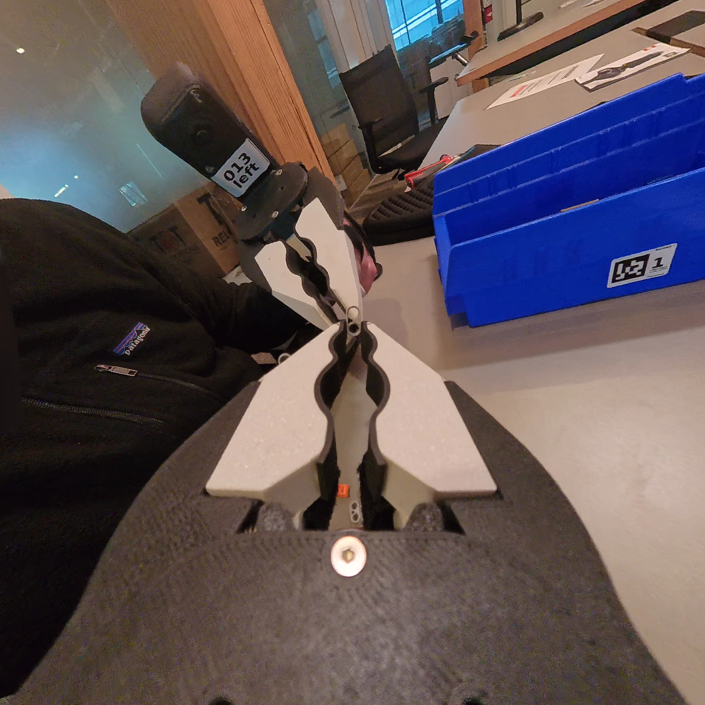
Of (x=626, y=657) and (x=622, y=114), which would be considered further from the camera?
(x=622, y=114)

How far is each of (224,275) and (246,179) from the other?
9.556 feet

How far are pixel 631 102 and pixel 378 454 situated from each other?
1.556ft

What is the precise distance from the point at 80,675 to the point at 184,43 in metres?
0.726

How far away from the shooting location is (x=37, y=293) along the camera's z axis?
0.251m

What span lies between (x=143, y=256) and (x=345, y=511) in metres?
0.360

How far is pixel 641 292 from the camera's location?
0.856 feet

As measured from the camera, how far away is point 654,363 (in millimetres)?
216

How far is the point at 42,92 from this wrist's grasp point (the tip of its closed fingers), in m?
3.348

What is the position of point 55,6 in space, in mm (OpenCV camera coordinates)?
(-2035, -2378, 2030)

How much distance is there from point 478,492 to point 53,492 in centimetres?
29.1

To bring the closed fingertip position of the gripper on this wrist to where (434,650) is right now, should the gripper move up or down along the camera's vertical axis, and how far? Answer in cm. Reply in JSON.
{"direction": "down", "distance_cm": 5.5}

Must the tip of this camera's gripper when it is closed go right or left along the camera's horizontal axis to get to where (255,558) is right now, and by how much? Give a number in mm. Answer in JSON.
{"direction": "left", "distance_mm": 17}

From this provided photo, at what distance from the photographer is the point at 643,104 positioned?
0.312 meters

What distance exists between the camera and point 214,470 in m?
0.067

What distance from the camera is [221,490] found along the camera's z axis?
0.063 m

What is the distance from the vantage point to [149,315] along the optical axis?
1.086 feet

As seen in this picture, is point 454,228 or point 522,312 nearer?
point 522,312

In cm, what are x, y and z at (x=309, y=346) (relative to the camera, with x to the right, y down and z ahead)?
(-1.6, -0.2, 11.1)

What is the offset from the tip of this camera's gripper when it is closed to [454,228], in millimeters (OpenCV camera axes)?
(145, -162, 271)

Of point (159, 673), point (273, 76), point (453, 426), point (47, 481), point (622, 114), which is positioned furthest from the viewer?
point (273, 76)

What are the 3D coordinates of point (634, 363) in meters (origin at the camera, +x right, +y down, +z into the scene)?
(0.211, 0.008, 0.221)

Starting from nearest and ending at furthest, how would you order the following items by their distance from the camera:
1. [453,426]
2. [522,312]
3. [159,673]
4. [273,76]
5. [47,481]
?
1. [159,673]
2. [453,426]
3. [47,481]
4. [522,312]
5. [273,76]

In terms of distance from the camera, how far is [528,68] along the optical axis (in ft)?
4.083

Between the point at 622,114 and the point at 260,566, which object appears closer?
the point at 260,566

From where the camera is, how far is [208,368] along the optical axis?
0.345 metres

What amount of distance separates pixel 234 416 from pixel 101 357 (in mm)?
274
